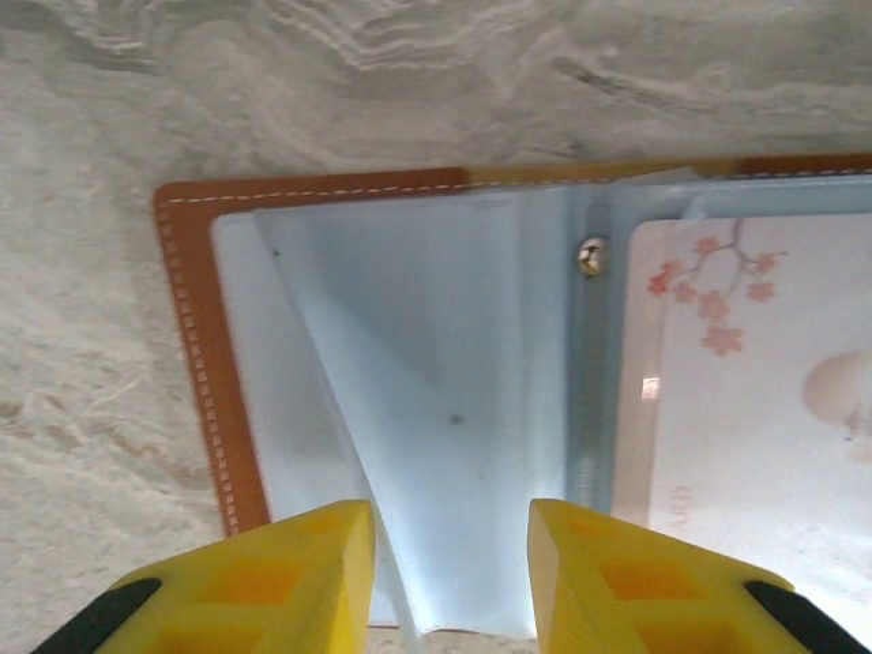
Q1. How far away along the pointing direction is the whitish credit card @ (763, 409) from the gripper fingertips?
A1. 0.6 centimetres.

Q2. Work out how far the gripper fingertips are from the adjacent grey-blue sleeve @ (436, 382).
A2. 2.7 centimetres.

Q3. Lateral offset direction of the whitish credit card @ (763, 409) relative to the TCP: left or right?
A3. Right.

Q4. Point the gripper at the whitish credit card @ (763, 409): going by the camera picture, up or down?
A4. Up.

